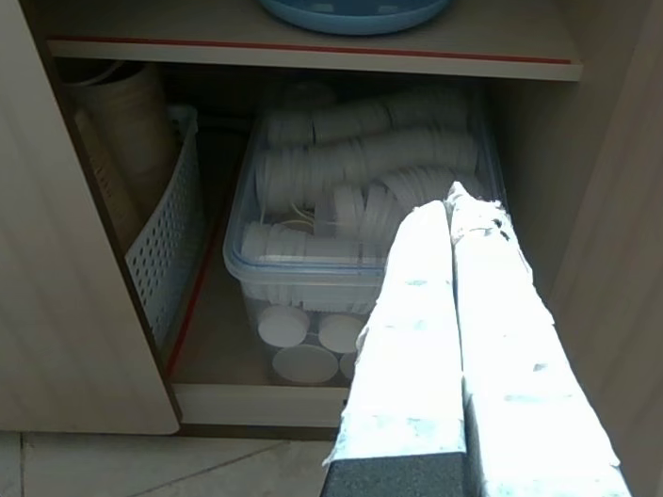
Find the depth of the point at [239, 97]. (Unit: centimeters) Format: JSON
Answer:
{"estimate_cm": 98.8}
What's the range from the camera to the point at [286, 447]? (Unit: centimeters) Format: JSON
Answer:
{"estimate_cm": 79.4}
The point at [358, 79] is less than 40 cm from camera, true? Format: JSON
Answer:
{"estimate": false}
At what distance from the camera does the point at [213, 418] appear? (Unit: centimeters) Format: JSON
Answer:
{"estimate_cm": 76.6}
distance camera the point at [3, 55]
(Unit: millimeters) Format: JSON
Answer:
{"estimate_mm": 415}
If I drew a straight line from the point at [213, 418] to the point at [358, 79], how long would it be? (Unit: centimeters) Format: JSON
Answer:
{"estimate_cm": 50.6}
